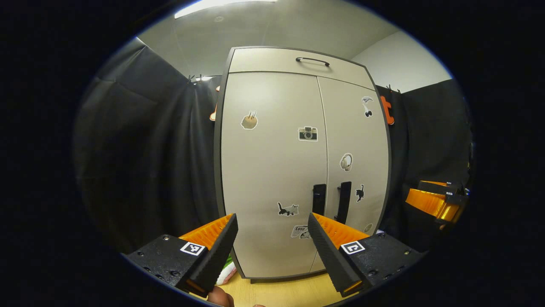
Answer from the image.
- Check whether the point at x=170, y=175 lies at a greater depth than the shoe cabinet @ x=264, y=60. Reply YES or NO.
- YES
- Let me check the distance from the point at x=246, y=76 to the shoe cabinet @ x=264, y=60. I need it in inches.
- Around 3.7 in.
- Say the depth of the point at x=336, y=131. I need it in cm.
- About 32.0 cm.
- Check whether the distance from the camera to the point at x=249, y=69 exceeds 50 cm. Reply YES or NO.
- NO
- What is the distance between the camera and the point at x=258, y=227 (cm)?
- Looks like 29.6 cm.
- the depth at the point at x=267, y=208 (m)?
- 0.299 m.
